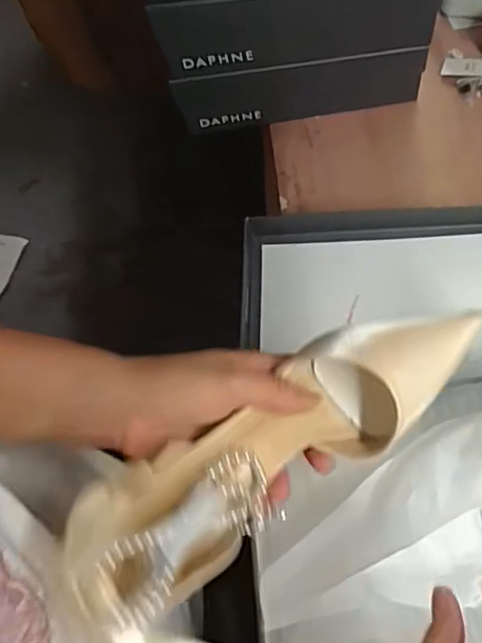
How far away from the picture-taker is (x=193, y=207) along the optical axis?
146.6 cm

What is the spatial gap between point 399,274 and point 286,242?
0.455ft

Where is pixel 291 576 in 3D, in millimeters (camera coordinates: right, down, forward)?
(44, 163, 416)

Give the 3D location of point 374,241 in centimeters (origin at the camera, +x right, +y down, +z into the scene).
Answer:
(15.1, -9.6, 58.4)

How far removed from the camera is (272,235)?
0.59m

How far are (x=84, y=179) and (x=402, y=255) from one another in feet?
3.48

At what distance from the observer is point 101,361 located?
1.207 feet

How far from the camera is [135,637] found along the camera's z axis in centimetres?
29.0

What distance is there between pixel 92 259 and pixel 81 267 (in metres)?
0.03

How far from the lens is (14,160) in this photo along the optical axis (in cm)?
143.8

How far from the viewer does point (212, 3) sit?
48.6 centimetres

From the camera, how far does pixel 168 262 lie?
4.904 feet

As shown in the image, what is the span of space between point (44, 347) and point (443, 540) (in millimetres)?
341

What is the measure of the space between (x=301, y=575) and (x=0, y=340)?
0.25m

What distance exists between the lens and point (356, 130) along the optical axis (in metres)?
0.64

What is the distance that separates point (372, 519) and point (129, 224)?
3.952ft

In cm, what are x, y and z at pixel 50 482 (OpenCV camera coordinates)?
(-11.6, 9.5, 44.0)

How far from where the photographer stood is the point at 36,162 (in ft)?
4.72
